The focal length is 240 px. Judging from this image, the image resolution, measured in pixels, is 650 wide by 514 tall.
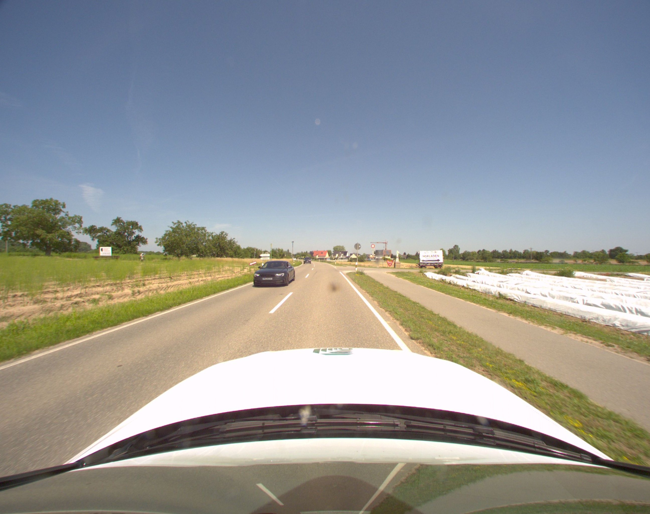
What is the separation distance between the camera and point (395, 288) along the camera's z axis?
13.3 metres

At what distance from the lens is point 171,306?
7.86m

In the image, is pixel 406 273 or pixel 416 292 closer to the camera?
pixel 416 292

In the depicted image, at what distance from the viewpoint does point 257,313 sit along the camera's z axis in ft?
22.0

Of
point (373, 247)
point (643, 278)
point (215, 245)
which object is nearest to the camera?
point (643, 278)

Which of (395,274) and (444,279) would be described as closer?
(444,279)

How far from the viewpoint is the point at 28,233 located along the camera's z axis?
173ft

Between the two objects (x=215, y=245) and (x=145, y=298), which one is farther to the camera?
(x=215, y=245)

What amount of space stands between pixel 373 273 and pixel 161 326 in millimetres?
21177

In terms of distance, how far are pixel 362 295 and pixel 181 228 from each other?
55.6 m

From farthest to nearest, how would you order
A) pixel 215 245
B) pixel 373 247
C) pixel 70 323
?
pixel 215 245, pixel 373 247, pixel 70 323

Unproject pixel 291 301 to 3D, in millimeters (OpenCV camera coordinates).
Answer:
(-1299, 1568, 8387)

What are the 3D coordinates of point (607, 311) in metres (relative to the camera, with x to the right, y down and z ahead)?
(9.27, 1.83, 8.10)

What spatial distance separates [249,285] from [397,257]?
3050 centimetres

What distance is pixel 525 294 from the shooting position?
455 inches

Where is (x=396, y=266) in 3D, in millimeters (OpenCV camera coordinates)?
(10822, 1672, 39405)

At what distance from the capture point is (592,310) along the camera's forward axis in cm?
847

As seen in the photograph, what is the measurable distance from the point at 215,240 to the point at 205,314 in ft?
199

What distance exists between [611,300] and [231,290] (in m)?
16.1

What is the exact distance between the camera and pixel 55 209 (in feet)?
195

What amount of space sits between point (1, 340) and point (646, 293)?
24.9 meters

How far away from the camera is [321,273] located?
2211cm

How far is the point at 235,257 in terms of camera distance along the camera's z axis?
63.6m
